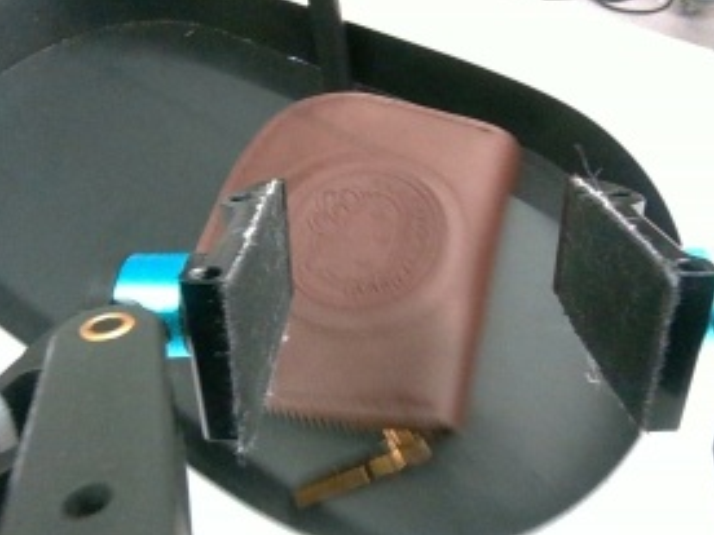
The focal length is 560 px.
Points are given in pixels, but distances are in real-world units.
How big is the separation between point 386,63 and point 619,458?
15.2 centimetres

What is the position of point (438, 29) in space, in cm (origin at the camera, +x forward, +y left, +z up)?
(25.9, -3.8, 11.2)

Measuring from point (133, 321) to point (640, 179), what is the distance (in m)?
0.146

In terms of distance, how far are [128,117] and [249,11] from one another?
0.067m

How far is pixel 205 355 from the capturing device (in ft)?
0.274

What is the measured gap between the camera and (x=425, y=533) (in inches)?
5.71

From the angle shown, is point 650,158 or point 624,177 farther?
point 650,158

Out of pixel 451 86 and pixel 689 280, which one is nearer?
pixel 689 280

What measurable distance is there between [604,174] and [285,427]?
0.124 meters

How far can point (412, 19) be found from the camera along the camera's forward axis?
0.872ft

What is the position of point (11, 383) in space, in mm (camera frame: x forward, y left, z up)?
(73, 43, -15)

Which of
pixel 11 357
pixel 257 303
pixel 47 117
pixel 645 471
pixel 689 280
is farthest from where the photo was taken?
pixel 47 117

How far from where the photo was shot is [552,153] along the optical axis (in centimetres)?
18.9

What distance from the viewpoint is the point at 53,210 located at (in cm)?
21.5

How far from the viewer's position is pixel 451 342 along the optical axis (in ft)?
0.472

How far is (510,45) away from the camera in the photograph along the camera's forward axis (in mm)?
247

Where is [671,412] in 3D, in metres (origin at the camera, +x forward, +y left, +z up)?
(0.082, -0.047, -0.022)

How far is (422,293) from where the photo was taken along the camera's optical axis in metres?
0.150

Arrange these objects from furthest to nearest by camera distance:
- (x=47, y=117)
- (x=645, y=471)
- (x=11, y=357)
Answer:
(x=47, y=117)
(x=11, y=357)
(x=645, y=471)

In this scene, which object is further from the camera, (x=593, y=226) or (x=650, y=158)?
(x=650, y=158)

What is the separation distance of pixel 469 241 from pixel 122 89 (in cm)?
17.5

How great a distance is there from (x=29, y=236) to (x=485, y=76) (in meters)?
0.174

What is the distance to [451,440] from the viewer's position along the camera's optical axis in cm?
15.6
